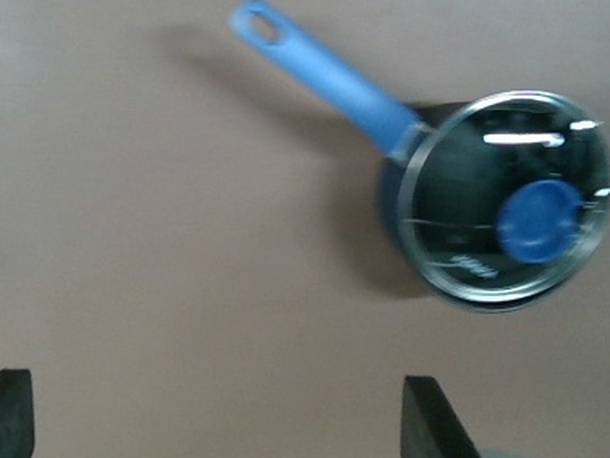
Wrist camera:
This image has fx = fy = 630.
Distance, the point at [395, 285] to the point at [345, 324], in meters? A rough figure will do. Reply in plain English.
Going straight from the point at [395, 285] to the point at [345, 324] covers 0.06 meters.
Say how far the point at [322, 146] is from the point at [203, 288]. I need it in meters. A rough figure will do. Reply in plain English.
distance from the point at [322, 146] to the point at [203, 288] is roughly 0.17 meters
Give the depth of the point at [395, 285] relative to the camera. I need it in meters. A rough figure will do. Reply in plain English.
The point at [395, 285] is at a depth of 0.60 meters.
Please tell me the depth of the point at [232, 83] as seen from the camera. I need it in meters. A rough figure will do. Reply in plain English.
The z-distance from the camera to the point at [232, 83] is 0.52 meters.
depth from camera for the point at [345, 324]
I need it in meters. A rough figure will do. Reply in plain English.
The point at [345, 324] appears at a camera distance of 0.60 meters.
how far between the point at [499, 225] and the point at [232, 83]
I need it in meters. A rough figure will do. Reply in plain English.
The distance separating the point at [499, 225] and the point at [232, 83] is roughly 0.24 meters.
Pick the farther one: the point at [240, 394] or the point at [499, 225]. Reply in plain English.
Measured from the camera, the farther of the point at [240, 394] and the point at [499, 225] is the point at [240, 394].
